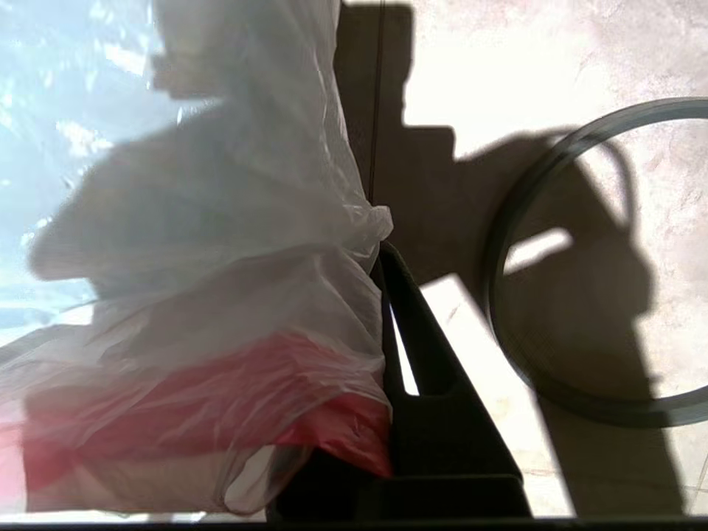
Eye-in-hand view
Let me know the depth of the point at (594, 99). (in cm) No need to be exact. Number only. 34
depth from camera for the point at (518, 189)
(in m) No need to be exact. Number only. 0.36
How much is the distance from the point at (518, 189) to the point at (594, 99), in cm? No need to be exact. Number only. 8
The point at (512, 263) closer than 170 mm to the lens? No.
